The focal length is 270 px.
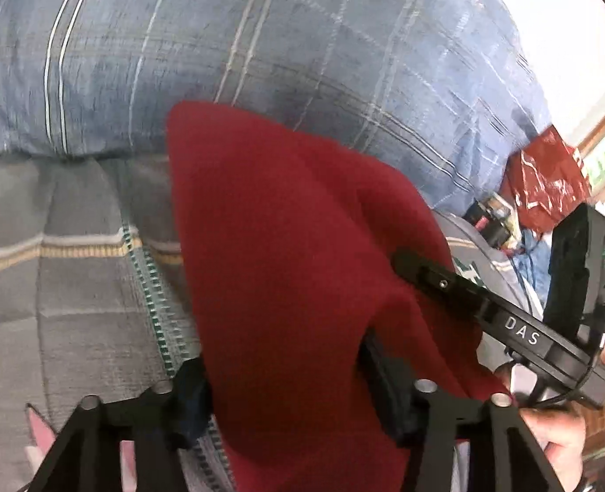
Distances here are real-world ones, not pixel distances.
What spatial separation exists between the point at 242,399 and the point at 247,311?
0.110ft

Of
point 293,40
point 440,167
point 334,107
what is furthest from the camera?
point 440,167

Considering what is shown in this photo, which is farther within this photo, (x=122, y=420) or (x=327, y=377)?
(x=327, y=377)

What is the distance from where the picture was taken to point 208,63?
0.18 m

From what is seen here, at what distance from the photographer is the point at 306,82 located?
0.739 feet

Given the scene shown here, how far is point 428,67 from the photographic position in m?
0.26

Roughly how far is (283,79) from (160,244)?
18.0 cm

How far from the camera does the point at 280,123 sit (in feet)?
0.82

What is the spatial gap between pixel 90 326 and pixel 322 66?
0.27m

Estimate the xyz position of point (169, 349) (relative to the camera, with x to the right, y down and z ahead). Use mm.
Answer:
(-60, 47, 107)

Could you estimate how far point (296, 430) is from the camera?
88 mm

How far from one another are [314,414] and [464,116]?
419 mm

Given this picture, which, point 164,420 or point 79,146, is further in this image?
point 79,146

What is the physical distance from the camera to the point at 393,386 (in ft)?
0.25

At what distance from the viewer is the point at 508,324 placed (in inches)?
4.23

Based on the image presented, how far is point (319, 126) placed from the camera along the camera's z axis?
0.875 ft

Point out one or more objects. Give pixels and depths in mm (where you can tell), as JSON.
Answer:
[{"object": "blue plaid pillow", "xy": [247, 52], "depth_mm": 186}, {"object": "grey bedsheet", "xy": [49, 280]}, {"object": "red garment", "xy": [291, 245]}]

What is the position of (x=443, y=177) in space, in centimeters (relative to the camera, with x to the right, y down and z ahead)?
(22.5, -11.1, 38.7)
